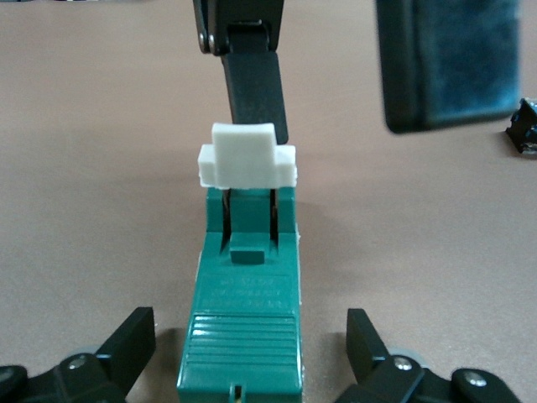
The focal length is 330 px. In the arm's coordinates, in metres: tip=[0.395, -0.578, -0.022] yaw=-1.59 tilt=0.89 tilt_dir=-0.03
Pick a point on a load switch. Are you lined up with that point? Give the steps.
Load switch: pixel (243, 311)
Spot straight below the gripper: (250, 328)
Error right in the image ≈ 0.000 m
Error up in the image ≈ -0.014 m, after correcting for the viewing angle (in raw pixels, the point is above the landing spot)
Image right, in the arm's axes = (cos(yaw), sin(yaw)) = (cos(-1.59), sin(-1.59)) = (-0.019, -1.000)
Image up, in the arm's axes = (-sin(yaw), cos(yaw)) = (1.000, -0.019)
Move = error right * image right + error up * image up = 0.000 * (-0.019, -1.000) + (-0.014) * (1.000, -0.019) = (-0.014, 0.000) m
Target = tip + move = (0.395, -0.578) + (-0.014, 0.000) = (0.381, -0.578) m
Distance to move = sqrt((-0.014)^2 + 0.000^2) = 0.014 m
Lined up (within 0.02 m)? 0.014 < 0.02, so yes
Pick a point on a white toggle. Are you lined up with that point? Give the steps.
White toggle: pixel (246, 160)
Spot straight below the gripper: (250, 328)
Error right in the image ≈ 0.001 m
Error up in the image ≈ 0.031 m
Image right, in the arm's axes = (cos(yaw), sin(yaw)) = (cos(-1.59), sin(-1.59)) = (-0.019, -1.000)
Image up, in the arm's axes = (-sin(yaw), cos(yaw)) = (1.000, -0.019)
Move = error right * image right + error up * image up = 0.001 * (-0.019, -1.000) + 0.031 * (1.000, -0.019) = (0.031, -0.002) m
Target = tip + move = (0.395, -0.578) + (0.031, -0.002) = (0.426, -0.580) m
Distance to move = sqrt(0.031^2 + (-0.002)^2) = 0.031 m
Lined up (within 0.02 m)? 0.031 >= 0.02, so no
